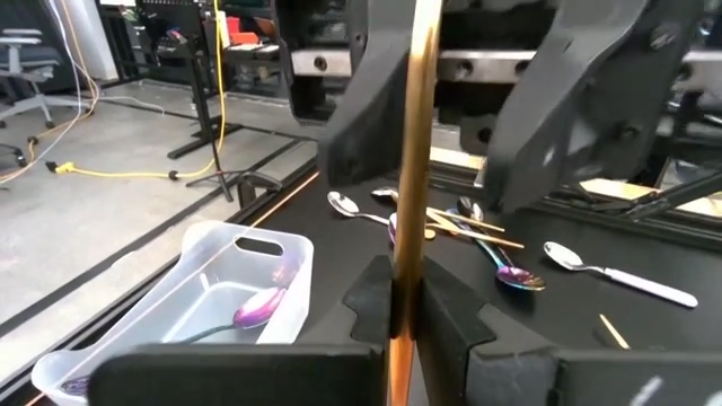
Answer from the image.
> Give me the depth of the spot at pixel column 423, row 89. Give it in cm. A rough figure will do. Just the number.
8
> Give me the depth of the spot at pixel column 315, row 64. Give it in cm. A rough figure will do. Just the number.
16
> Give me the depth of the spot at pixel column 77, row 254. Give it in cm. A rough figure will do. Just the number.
172
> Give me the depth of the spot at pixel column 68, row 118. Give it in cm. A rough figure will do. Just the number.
322
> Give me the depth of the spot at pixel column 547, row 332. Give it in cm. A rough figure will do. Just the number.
38
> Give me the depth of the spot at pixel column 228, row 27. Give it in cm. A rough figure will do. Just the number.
218
